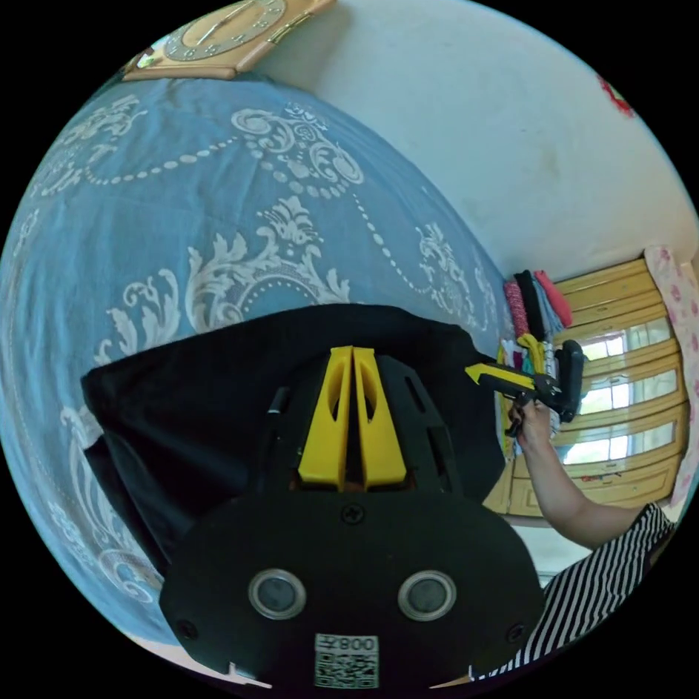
[request] Quick one: depth of the spot at pixel column 483, row 192?
[reply] 80.1 centimetres
[request] What's the depth of the spot at pixel column 353, row 167 in this frame?
[reply] 40.3 centimetres
[request] What's the distance from my viewpoint to the spot at pixel column 467, row 298?
[reply] 69.3 centimetres
[request] Guess how far the spot at pixel column 345, row 277 is from the lens.
[reply] 31.5 centimetres
[request] I want to know how far the spot at pixel column 369, row 209 is from the camera.
[reply] 40.1 centimetres
[request] I need the actual distance from the spot at pixel column 353, row 167 to the spot at pixel column 470, row 297, not the on-screen one.
[reply] 61.3 centimetres
[request] What's the distance between the spot at pixel column 369, row 209 and the spot at pixel column 345, row 277?
[reply] 22.2 centimetres
